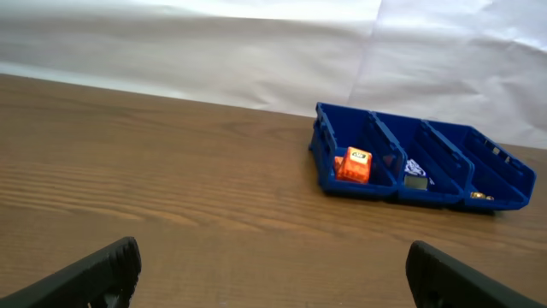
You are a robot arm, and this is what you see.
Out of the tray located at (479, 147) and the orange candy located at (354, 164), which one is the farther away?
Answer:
The tray
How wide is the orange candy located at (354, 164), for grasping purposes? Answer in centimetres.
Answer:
4.0 cm
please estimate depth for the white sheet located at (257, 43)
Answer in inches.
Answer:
21.1 in
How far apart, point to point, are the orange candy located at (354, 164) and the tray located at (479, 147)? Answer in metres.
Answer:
0.257 m
